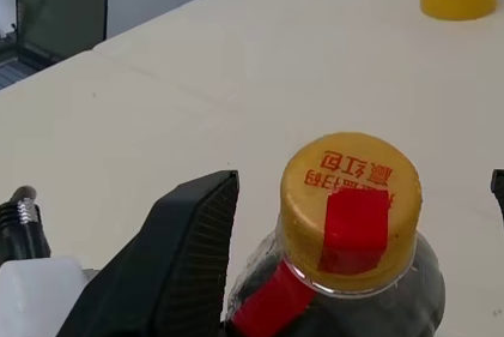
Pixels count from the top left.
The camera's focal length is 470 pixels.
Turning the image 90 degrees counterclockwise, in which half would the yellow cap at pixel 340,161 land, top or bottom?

top

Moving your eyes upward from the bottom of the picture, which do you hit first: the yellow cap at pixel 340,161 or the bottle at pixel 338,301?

the bottle

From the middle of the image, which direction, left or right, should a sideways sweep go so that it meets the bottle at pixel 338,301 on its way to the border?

right

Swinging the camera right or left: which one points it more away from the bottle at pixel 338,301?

left

